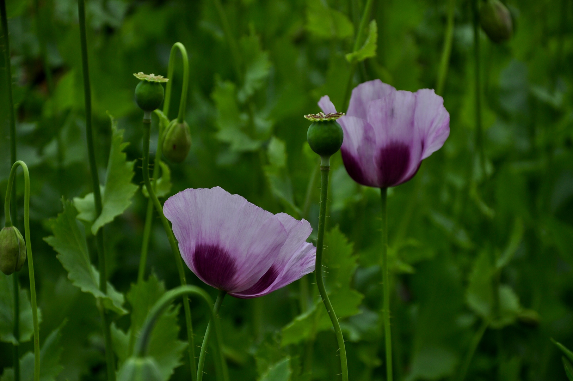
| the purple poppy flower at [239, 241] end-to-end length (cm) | 9.0 |
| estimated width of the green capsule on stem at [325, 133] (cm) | 2.4 |
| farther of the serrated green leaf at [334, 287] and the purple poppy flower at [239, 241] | serrated green leaf |
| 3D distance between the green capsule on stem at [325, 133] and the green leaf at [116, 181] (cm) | 19.1 |
